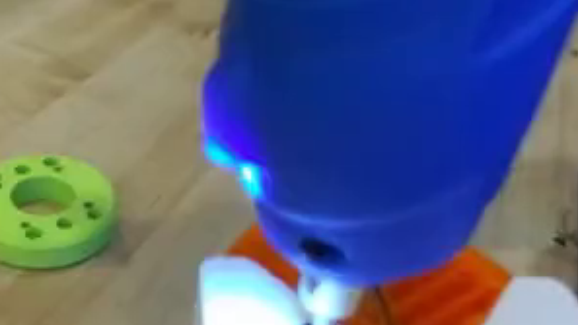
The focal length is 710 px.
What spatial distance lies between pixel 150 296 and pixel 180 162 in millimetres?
135

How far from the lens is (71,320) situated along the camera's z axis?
0.359 meters

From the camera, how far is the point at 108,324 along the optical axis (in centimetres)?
36.2

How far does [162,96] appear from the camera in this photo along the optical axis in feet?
1.872

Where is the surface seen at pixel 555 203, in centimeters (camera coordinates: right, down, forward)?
(18.6, 2.9, 54.3)

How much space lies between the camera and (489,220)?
0.508 metres

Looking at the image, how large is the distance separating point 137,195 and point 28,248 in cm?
9.9

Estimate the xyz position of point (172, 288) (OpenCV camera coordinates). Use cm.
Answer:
(-6.6, 7.1, 39.4)

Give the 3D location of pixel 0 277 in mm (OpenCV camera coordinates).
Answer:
(-159, 64, 372)

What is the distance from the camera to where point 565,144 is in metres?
0.618

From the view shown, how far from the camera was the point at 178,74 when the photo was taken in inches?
23.78

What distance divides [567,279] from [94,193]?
29.7 centimetres

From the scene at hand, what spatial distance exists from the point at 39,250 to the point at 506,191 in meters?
0.337

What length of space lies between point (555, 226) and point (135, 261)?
290 mm

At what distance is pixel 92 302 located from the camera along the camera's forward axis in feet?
1.218

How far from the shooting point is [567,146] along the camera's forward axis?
2.020ft

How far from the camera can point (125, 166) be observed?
1.575 feet
